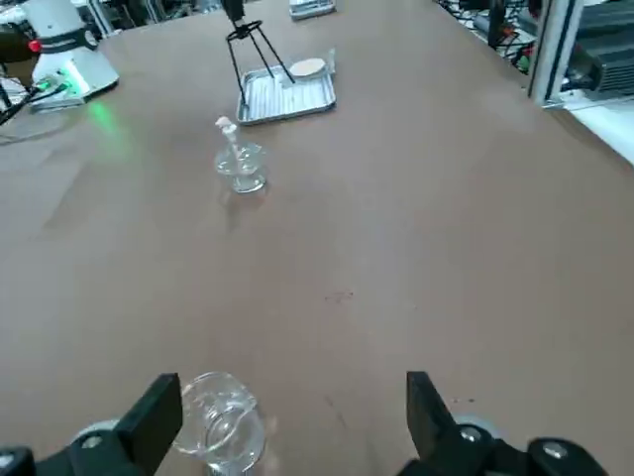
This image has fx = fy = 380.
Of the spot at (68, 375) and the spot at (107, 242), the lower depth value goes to the spot at (68, 375).
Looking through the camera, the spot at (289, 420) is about 13.2 in away.
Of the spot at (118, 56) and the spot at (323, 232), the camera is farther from the spot at (118, 56).
